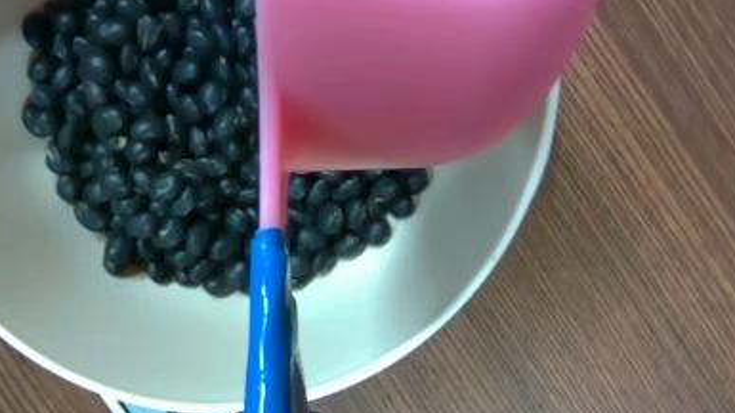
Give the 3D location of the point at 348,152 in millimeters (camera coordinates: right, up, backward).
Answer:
(-3, 8, -96)

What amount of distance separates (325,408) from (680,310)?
14.3cm

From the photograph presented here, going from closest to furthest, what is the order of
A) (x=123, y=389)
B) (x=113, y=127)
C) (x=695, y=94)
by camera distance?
(x=123, y=389)
(x=113, y=127)
(x=695, y=94)

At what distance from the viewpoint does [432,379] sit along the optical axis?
0.257 metres

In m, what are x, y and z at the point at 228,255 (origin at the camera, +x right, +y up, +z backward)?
(-0.045, -0.016, -0.195)

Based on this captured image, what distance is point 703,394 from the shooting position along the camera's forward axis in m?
0.256

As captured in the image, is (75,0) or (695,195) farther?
(695,195)

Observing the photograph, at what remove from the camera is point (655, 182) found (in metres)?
0.246

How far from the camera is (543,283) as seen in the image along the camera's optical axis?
25.2cm

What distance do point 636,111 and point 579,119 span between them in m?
0.020

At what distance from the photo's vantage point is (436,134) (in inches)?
3.69

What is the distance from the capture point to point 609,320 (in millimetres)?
253

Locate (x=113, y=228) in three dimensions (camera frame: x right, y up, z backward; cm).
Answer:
(-8.3, -0.7, -19.3)

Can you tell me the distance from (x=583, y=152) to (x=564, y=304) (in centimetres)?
5.9

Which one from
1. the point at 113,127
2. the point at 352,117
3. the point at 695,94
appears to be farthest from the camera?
the point at 695,94

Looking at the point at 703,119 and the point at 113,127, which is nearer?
the point at 113,127

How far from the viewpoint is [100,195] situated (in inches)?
7.43

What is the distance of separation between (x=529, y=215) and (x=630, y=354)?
0.068 m

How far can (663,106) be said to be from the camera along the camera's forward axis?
0.243 meters

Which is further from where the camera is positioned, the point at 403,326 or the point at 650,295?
the point at 650,295

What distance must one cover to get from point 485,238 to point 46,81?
0.144 m

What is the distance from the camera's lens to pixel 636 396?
0.257 metres

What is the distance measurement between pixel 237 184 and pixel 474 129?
0.117 metres
